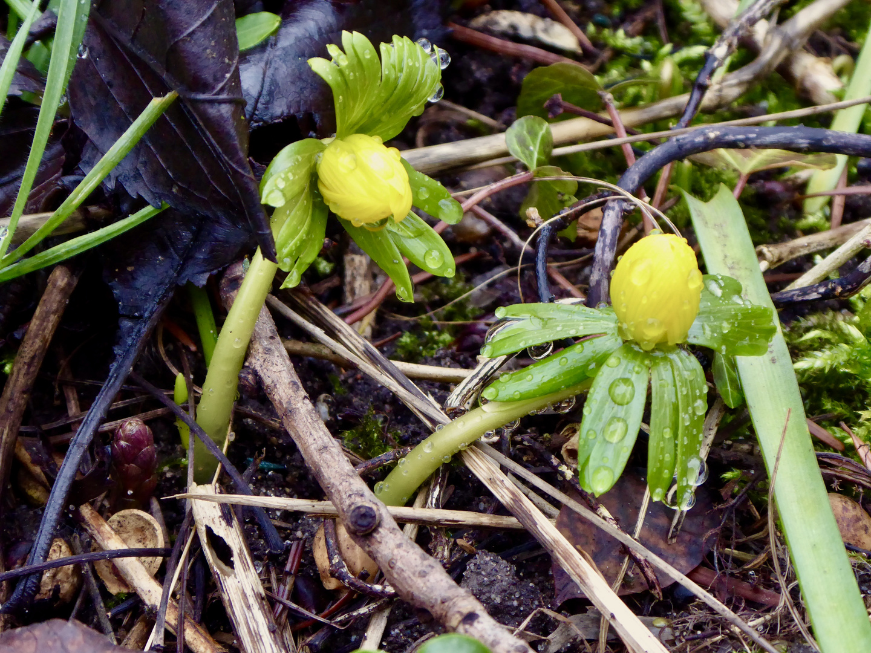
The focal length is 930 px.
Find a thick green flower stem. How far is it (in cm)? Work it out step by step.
Pixel: (230, 362)
Edges: (195, 479), (259, 251)
Apparent size = √((259 - 195)² + (479 - 251)²) = 237 px
True size ≈ 3.2 cm
Depth = focal length × true size / apparent size = 930 × 3.2 / 237 = 12.6 cm
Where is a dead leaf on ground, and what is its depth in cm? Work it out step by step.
Pixel: (649, 537)
Edges: (555, 565), (718, 516)
Apparent size = √((718 - 555)² + (565 - 516)²) = 170 px
True size ≈ 2.2 cm
Depth = focal length × true size / apparent size = 930 × 2.2 / 170 = 12.0 cm
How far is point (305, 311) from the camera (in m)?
0.142
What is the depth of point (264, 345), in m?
0.127
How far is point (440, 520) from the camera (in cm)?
12.0
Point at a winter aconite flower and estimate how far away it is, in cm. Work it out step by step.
Pixel: (636, 362)
Edges: (490, 399), (740, 286)
Apparent size = √((740 - 490)² + (399 - 286)²) = 274 px
True size ≈ 3.3 cm
Depth = focal length × true size / apparent size = 930 × 3.3 / 274 = 11.2 cm
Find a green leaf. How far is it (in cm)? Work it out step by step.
Pixel: (688, 422)
Edges: (685, 349), (688, 508)
Apparent size = √((688 - 685)² + (508 - 349)²) = 159 px
True size ≈ 1.9 cm
Depth = focal length × true size / apparent size = 930 × 1.9 / 159 = 11.1 cm
